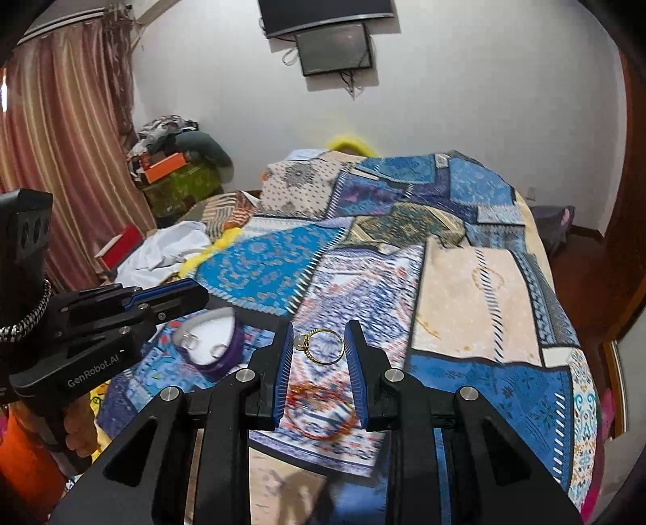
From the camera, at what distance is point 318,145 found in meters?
1.45

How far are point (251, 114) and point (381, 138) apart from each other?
2.845 ft

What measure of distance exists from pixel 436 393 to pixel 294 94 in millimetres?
1624

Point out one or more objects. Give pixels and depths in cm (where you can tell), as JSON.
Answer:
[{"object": "heart-shaped purple jewelry box", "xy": [214, 343], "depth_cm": 28.6}, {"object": "wall screen", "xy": [335, 49]}, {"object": "pale stone", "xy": [299, 342]}]

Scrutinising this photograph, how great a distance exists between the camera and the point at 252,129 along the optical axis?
147.9cm

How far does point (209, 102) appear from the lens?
4.577ft

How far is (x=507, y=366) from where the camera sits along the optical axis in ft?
0.59

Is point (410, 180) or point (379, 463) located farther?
point (410, 180)

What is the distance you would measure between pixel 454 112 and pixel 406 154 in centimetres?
41.7

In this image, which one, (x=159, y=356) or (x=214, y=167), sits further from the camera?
(x=214, y=167)

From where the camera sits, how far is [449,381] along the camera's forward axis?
184 millimetres

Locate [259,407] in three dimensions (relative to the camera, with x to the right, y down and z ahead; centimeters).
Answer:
(-1.7, 4.4, 6.8)

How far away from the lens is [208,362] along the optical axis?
26.2 centimetres

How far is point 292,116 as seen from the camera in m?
1.36

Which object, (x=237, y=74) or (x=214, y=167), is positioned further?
(x=214, y=167)

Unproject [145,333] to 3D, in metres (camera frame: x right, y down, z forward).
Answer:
(-0.093, 0.036, 0.110)

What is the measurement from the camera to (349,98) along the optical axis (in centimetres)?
119.3

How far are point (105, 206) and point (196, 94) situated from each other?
106.7 cm
